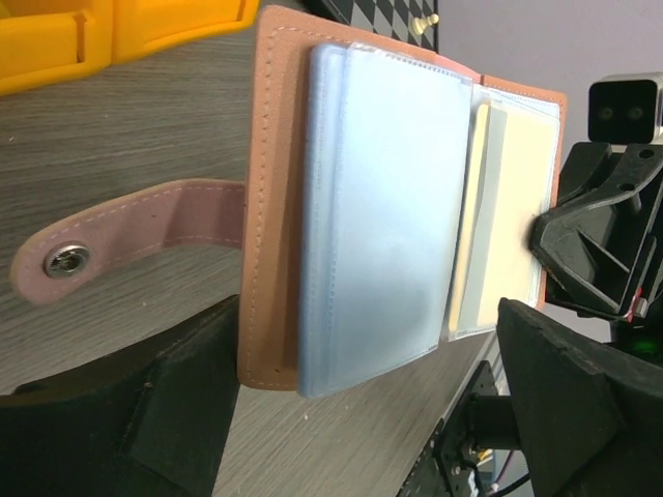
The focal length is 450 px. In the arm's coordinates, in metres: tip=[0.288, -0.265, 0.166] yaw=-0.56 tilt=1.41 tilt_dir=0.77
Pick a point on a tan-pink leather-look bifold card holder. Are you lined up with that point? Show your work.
Tan-pink leather-look bifold card holder: pixel (233, 214)
Spot straight below the gripper: (371, 304)
Error right in the picture ≈ -0.054 m
Error up in the picture ≈ 0.011 m
Picture right, in the arm's axes = (cos(yaw), sin(yaw)) = (cos(-0.56), sin(-0.56)) = (0.847, -0.531)
Picture up, in the arm's axes = (-sin(yaw), cos(yaw)) = (0.531, 0.847)
Move = error right × picture right + error up × picture up = -0.054 × (0.847, -0.531) + 0.011 × (0.531, 0.847) = (-0.040, 0.038) m
Target = tip + move = (0.288, -0.265) + (-0.040, 0.038) = (0.248, -0.227) m
Length of the move = √((-0.040)² + 0.038²) = 0.055 m
Lined up (within 0.02 m)? 0.055 ≥ 0.02, so no
